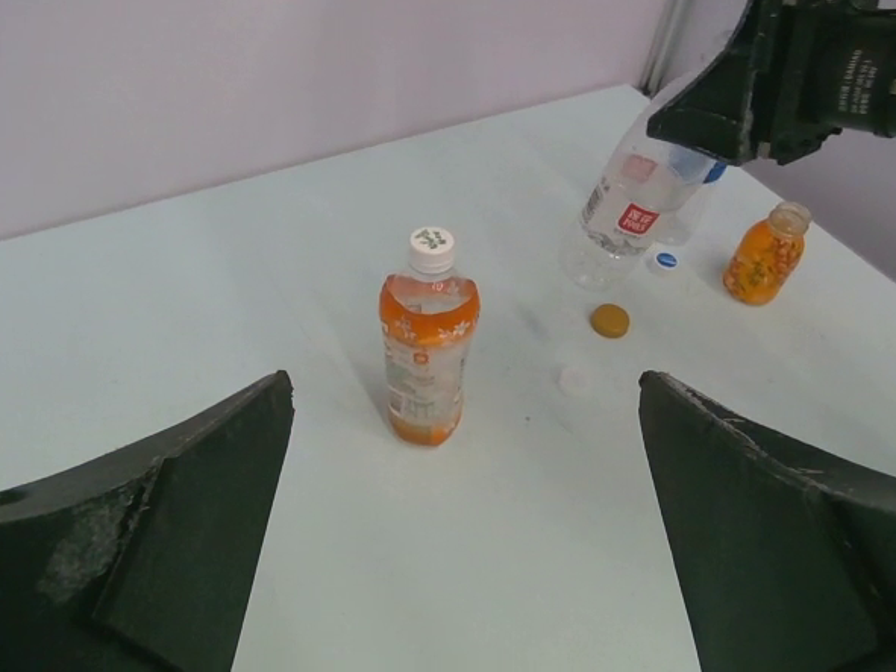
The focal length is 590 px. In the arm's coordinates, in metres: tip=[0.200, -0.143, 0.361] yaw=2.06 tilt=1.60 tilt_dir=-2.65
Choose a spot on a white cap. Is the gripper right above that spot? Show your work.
White cap: pixel (431, 243)
Spot straight below the gripper: (425, 668)
Error right in the image ≈ -0.012 m
Error up in the image ≈ 0.199 m
Image right, in the arm's axes = (cos(yaw), sin(yaw)) = (cos(2.06), sin(2.06)) = (-0.470, 0.883)
Image up, in the arm's axes = (-sin(yaw), cos(yaw)) = (-0.883, -0.470)
Move = error right · image right + error up · image up = -0.012 · (-0.470, 0.883) + 0.199 · (-0.883, -0.470) = (-0.170, -0.104) m
New position = tip + move = (0.200, -0.143) + (-0.170, -0.104) = (0.030, -0.247) m
Length of the move = √((-0.170)² + (-0.104)²) = 0.199 m
Lined up (within 0.02 m)? 0.199 ≥ 0.02, so no
